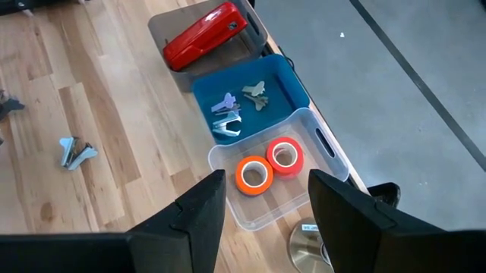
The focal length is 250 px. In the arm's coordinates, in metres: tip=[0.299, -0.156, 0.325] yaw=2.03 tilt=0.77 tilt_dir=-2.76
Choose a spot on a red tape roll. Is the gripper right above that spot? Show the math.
Red tape roll: pixel (284, 144)
Spot straight below the gripper: (240, 224)
Gap right in the picture ≈ 0.071 m
Gap up in the picture ≈ 0.126 m
Picture right, in the arm's axes = (cos(yaw), sin(yaw)) = (cos(2.03), sin(2.03)) = (-0.443, 0.896)
Picture up, in the arm's axes = (-sin(yaw), cos(yaw)) = (-0.896, -0.443)
Move = gap right · picture right + gap up · picture up = 0.071 · (-0.443, 0.896) + 0.126 · (-0.896, -0.443) = (-0.144, 0.008) m
Goal = tip + move = (0.299, -0.156) + (-0.144, 0.008) = (0.155, -0.148) m
Distance to move = √((-0.144)² + 0.008²) = 0.144 m
Lined up (within 0.02 m)? 0.144 ≥ 0.02, so no
